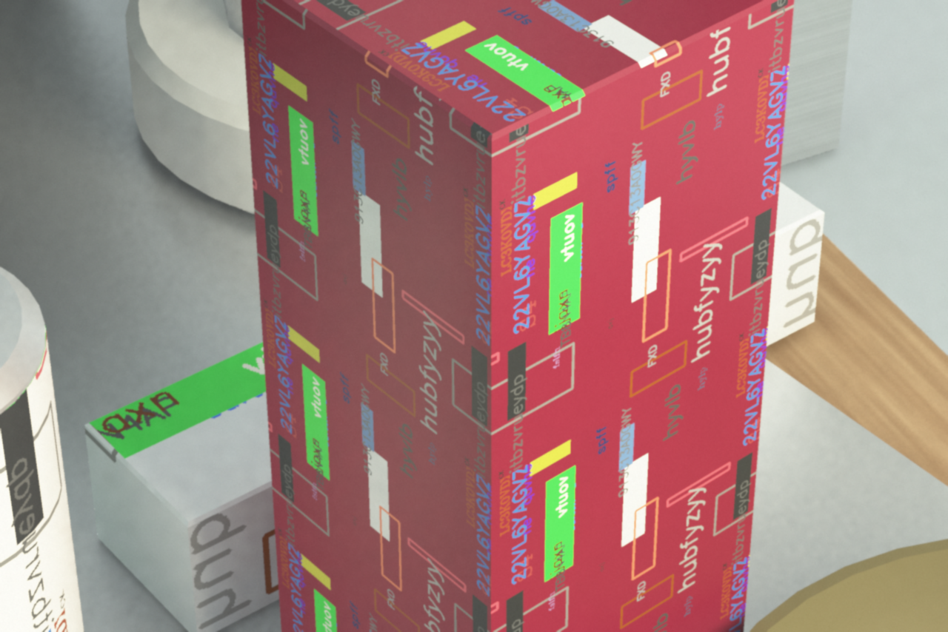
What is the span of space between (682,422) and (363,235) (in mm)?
78

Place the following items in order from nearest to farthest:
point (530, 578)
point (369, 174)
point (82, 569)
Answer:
point (369, 174), point (530, 578), point (82, 569)

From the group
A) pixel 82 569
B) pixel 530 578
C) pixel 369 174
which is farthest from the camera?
pixel 82 569

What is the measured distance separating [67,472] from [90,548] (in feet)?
0.094

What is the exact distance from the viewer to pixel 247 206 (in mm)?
771

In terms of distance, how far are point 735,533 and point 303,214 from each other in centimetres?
11.9

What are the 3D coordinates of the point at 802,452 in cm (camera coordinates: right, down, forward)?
(8.1, 3.4, 70.0)

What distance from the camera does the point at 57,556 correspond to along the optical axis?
570mm

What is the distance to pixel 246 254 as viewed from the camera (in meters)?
0.763

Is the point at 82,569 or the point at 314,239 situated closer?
the point at 314,239

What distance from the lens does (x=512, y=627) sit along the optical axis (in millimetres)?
543

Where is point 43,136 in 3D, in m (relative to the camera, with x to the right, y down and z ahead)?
(-0.123, -0.051, 0.807)

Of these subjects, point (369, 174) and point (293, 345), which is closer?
point (369, 174)

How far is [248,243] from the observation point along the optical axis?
2.516 ft

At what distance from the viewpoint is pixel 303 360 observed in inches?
21.77

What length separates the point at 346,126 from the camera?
0.503 meters

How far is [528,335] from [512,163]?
0.039 meters

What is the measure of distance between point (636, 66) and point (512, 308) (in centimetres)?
4.7

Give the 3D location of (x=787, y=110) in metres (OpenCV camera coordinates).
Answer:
(0.255, -0.167, 2.303)

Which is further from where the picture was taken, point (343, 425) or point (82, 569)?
point (82, 569)

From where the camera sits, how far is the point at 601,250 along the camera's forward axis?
1.650 feet

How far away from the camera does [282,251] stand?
1.775 feet

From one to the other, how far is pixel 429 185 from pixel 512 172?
0.064 feet
